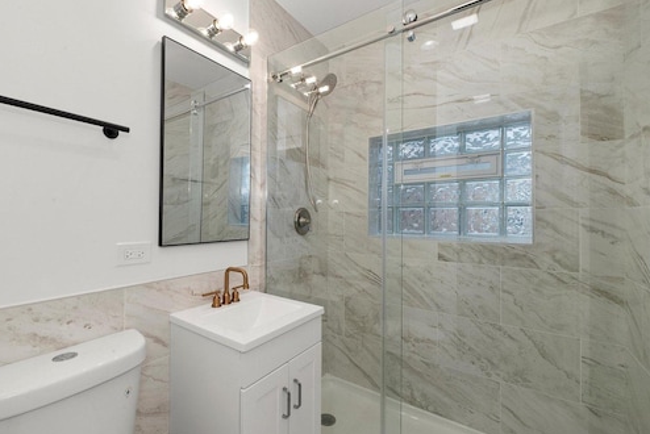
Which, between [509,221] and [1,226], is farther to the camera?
[509,221]

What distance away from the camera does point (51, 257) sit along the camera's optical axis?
0.81 meters

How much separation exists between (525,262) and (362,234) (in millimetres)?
813

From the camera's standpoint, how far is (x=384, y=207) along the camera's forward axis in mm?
1529

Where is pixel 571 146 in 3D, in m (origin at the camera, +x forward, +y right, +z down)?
(1.54, 1.14, -0.33)

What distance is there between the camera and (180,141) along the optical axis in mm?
1170

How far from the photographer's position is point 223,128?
4.53 ft

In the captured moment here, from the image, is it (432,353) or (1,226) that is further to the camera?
(432,353)

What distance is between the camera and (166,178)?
3.65 ft

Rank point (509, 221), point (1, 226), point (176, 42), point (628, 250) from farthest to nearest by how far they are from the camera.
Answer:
1. point (509, 221)
2. point (628, 250)
3. point (176, 42)
4. point (1, 226)

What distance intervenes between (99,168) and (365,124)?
1.33 meters

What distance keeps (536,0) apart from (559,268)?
4.32 ft

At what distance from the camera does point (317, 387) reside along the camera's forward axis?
129 centimetres

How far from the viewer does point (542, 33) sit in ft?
5.18

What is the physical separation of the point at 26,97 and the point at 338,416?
1917 mm

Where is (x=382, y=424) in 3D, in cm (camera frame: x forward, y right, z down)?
(146, 26, 99)

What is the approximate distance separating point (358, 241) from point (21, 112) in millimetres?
1492

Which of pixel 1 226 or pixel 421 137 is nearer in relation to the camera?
pixel 1 226

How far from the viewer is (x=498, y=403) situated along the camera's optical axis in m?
1.69

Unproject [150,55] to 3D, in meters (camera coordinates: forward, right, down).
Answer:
(1.07, -0.68, -0.62)

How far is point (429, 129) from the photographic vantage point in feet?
5.94

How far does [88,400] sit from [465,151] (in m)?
1.94

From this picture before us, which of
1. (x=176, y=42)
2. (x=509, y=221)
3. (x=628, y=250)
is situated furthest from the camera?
(x=509, y=221)
